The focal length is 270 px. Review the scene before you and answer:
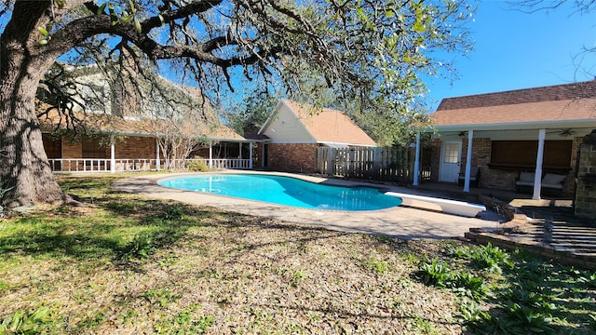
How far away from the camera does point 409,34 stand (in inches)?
190

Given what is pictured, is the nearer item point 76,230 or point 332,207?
point 76,230

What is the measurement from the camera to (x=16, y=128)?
217 inches

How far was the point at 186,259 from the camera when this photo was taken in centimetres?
385

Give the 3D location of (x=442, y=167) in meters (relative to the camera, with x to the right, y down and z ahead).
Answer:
(8.47, -0.03, 15.62)

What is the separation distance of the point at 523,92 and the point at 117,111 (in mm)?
22186

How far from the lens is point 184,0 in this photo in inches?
241

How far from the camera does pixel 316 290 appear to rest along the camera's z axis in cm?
313

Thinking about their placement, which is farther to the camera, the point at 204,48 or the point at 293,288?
the point at 204,48

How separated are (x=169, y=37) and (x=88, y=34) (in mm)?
2636

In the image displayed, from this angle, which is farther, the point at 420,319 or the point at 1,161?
the point at 1,161

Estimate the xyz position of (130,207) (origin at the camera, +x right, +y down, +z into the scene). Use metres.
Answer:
(-4.43, 1.05, 7.08)

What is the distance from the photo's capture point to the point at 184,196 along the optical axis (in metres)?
9.77

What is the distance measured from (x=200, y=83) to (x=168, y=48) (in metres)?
2.05

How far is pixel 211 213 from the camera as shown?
6.92m

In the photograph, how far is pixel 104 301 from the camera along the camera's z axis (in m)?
2.75

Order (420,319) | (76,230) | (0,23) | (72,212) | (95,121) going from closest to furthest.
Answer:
(420,319) < (76,230) < (72,212) < (0,23) < (95,121)

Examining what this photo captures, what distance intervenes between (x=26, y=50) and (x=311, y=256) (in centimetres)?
692

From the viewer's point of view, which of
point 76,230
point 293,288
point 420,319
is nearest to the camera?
point 420,319

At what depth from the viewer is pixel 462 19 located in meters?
5.13

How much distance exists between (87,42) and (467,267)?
39.6 ft

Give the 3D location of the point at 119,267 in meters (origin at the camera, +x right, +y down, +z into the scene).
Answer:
(-2.33, 1.31, 3.48)

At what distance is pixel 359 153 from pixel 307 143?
5.10 m
